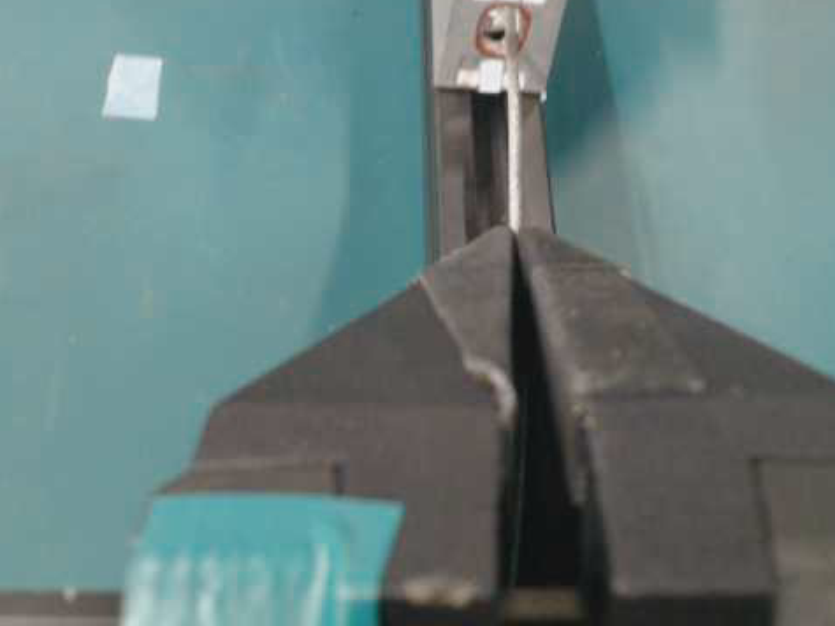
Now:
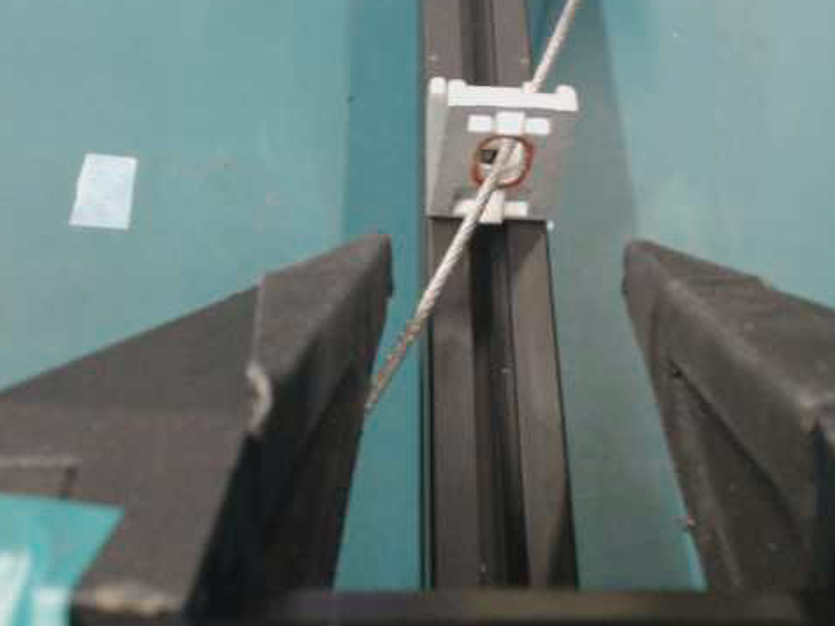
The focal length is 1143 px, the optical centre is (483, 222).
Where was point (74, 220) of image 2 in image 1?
[106, 111]
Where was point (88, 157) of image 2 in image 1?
[117, 57]
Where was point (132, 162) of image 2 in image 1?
[159, 62]
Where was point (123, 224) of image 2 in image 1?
[151, 114]
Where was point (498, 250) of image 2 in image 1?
[497, 113]
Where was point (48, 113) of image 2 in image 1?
[79, 19]
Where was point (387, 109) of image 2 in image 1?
[391, 21]
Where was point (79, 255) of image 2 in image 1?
[113, 141]
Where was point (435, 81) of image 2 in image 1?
out of view
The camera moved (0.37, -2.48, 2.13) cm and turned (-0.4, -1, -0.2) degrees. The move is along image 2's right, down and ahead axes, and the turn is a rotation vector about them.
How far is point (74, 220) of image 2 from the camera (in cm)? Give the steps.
In image 1: (106, 111)
Lens distortion: small
With the camera's turn undone = (106, 111) rotated by (0.4, 1, 0.2) degrees = (128, 102)
Shift in y = 102 - 220 = -118 px
Pixels from centre = 102 - 222 = -120 px
Depth = (focal length · move down - pixels from centre · move ahead) / shift = (1143 · (-2.48) - (-120) · 2.13) / (-118) = (-2834.64 - (-255.6)) / (-118) = -2579.04 / (-118) = 21.9 cm
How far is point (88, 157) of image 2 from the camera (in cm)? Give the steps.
In image 1: (117, 57)
Lens distortion: small
With the camera's turn undone = (117, 57) rotated by (0.4, 1, 0.2) degrees = (139, 49)
Shift in y = 49 - 157 = -108 px
Pixels from centre = 49 - 222 = -173 px
Depth = (focal length · move down - pixels from centre · move ahead) / shift = (1143 · (-2.48) - (-173) · 2.13) / (-108) = (-2834.64 - (-368.49)) / (-108) = -2466.15 / (-108) = 22.8 cm
